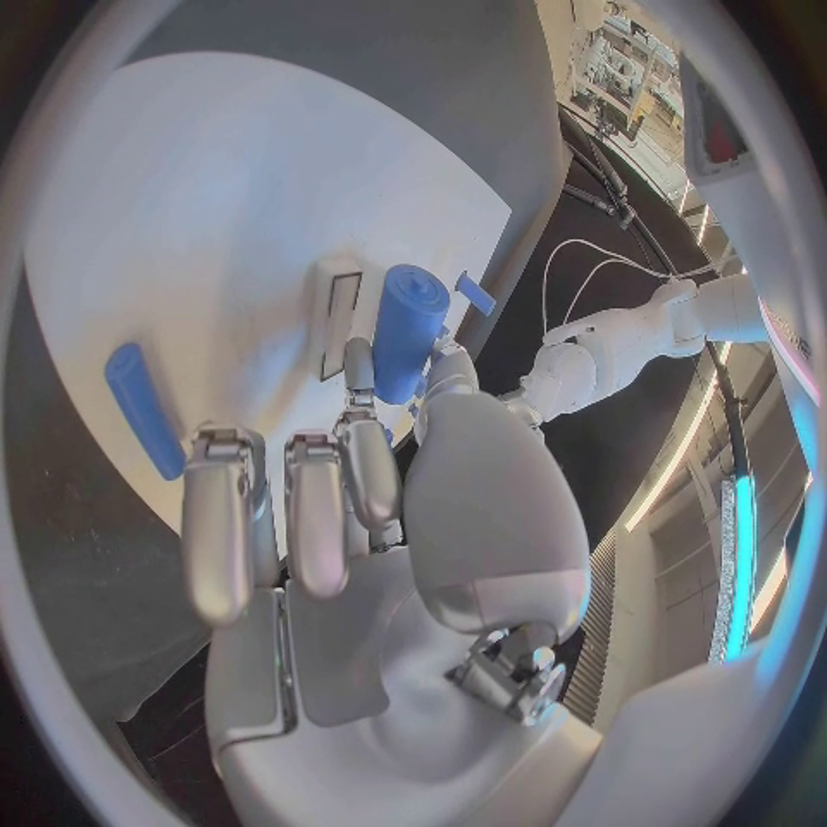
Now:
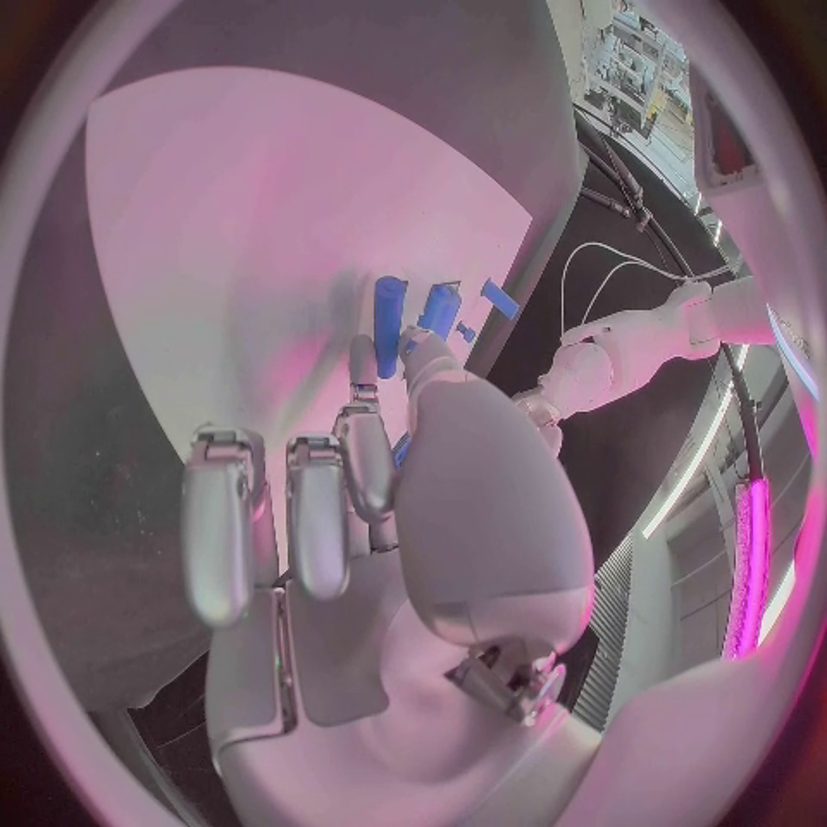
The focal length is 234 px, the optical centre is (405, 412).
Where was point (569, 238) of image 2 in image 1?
[551, 234]
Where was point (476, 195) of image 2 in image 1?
[447, 179]
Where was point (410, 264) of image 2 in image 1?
[371, 254]
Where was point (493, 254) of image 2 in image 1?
[469, 246]
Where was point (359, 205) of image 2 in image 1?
[297, 186]
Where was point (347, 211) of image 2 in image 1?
[282, 192]
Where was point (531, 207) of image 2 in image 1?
[511, 201]
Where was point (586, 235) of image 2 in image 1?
[569, 231]
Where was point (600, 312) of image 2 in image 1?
[583, 311]
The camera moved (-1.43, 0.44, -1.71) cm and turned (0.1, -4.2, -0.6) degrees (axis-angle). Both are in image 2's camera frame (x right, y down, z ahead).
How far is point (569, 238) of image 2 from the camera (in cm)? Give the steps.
Match in image 1: (551, 234)
Lens distortion: too large to triangulate
Depth ≈ 48.7 cm
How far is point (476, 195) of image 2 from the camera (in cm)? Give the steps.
Match in image 1: (447, 179)
Lens distortion: too large to triangulate
Depth ≈ 14.1 cm
